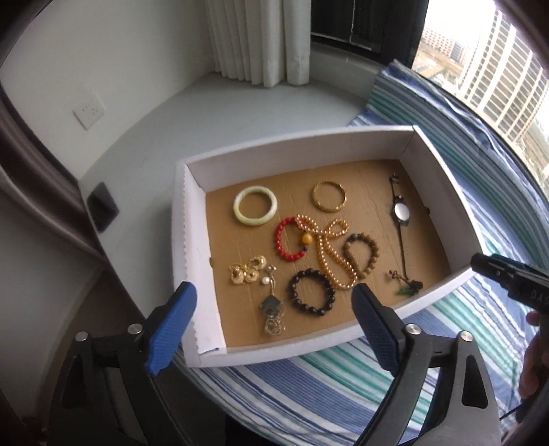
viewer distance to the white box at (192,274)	24.1 cm
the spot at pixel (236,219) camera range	35.6 cm
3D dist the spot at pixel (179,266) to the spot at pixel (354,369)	28.6 cm
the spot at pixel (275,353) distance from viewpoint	18.8 cm
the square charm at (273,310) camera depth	28.6 cm
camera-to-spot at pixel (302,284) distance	30.4 cm
